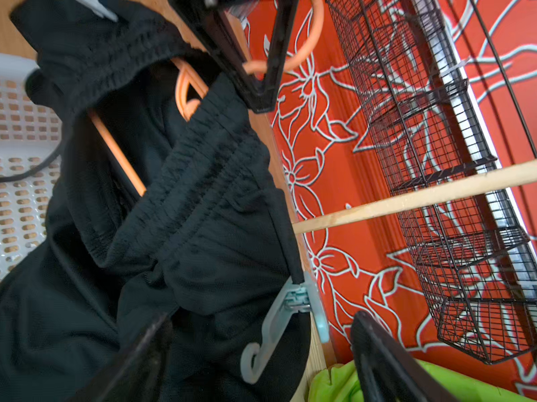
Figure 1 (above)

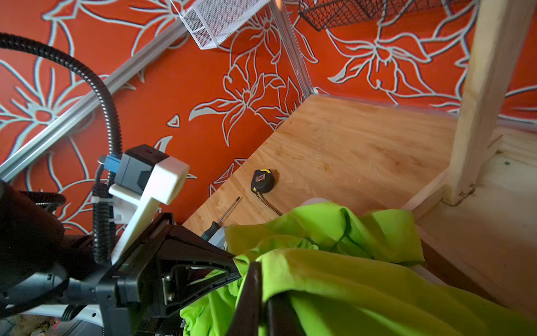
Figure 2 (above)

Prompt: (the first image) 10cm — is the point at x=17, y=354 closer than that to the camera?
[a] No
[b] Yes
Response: [a] No

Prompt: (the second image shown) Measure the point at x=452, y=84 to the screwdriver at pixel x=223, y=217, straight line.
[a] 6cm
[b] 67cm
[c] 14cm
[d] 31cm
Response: [b] 67cm

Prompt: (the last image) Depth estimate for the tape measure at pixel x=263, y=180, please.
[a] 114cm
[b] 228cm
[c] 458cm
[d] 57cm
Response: [d] 57cm

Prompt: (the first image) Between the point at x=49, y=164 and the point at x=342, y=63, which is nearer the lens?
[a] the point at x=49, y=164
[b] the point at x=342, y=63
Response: [a] the point at x=49, y=164

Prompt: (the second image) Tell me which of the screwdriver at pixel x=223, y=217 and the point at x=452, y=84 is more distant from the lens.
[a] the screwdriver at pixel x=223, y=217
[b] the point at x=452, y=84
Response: [a] the screwdriver at pixel x=223, y=217

